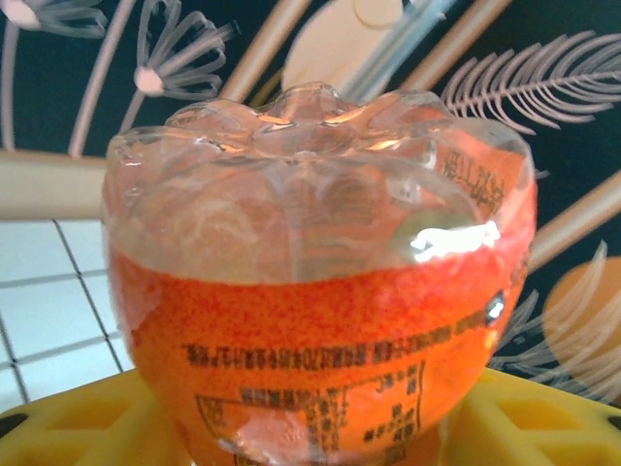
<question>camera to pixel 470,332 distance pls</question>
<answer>Close to 6.2cm.</answer>
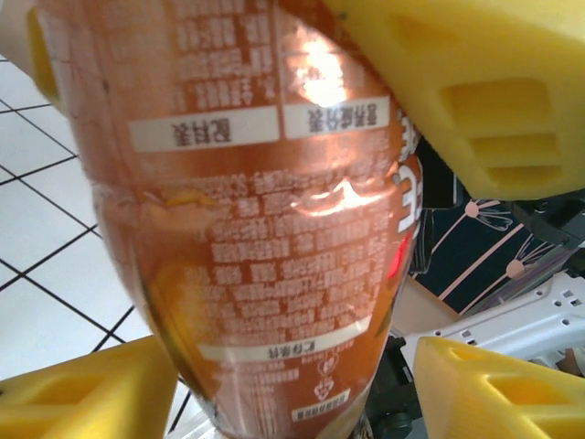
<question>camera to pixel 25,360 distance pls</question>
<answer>Close to 29.6cm.</answer>
